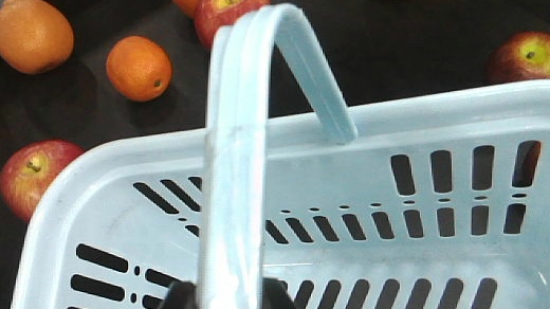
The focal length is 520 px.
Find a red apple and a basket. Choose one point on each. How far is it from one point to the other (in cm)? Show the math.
Red apple: pixel (31, 169), depth ≈ 50.6 cm
Basket: pixel (417, 238), depth ≈ 31.0 cm
Offset in the image plane ≈ 30.0 cm
Depth offset = 50.6 - 31.0 = 19.6 cm
Straight-line distance = √(offset in the image plane² + depth offset²) = √(30.0² + 19.6²) = 35.8 cm
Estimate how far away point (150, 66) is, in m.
0.581
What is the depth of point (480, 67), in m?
0.568
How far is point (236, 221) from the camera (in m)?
0.111
